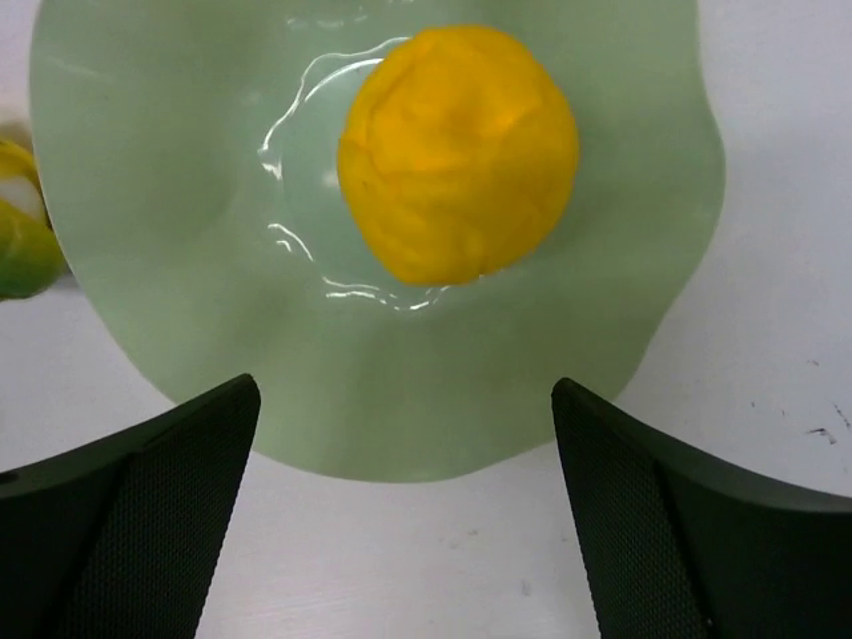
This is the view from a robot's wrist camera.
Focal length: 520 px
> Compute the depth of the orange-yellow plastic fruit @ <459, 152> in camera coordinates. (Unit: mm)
153mm
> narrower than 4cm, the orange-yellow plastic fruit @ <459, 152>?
no
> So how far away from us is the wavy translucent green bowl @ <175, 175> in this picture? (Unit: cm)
19.8cm
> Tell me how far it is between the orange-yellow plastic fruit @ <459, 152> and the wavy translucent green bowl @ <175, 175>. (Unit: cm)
11.6cm
